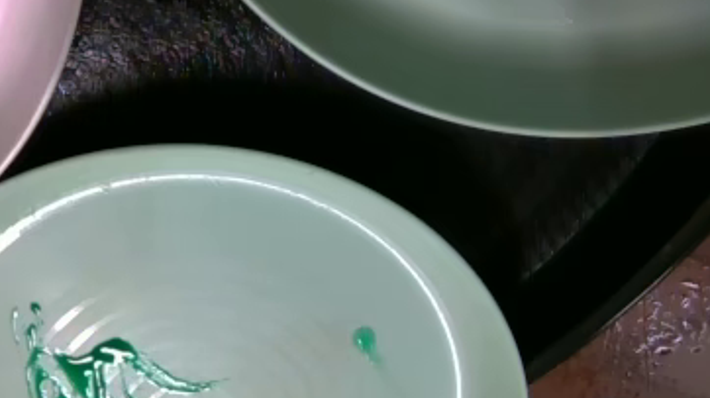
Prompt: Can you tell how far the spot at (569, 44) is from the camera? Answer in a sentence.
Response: From the lens, the spot at (569, 44) is about 152mm away.

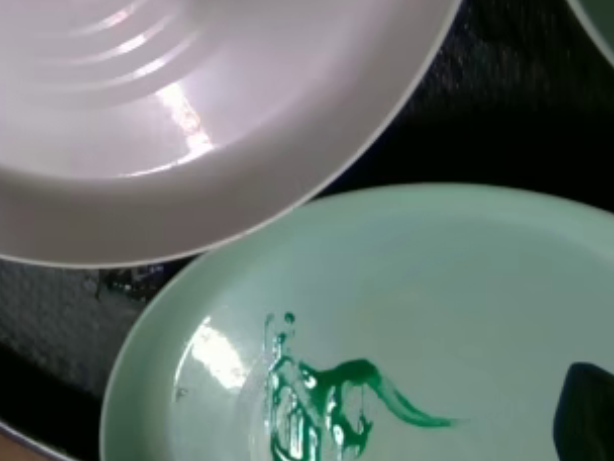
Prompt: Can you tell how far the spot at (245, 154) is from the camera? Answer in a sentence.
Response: From the lens, the spot at (245, 154) is about 161mm away.

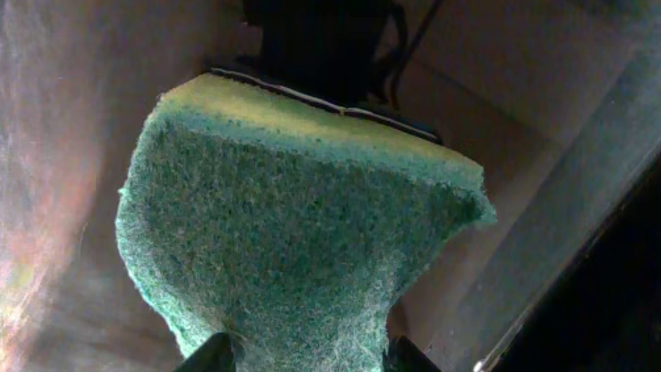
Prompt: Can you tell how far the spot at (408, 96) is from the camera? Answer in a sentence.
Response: From the lens, the spot at (408, 96) is about 101mm away.

